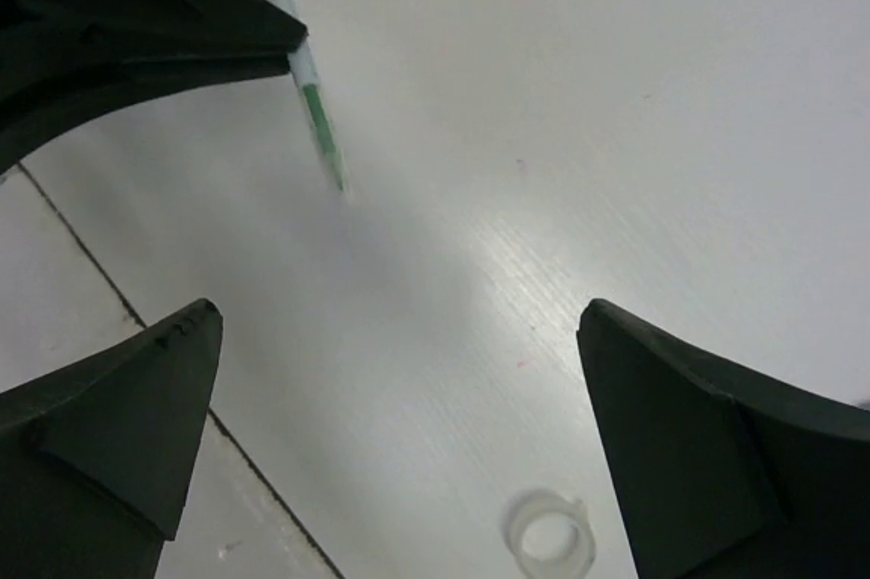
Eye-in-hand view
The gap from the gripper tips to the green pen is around 12 centimetres.
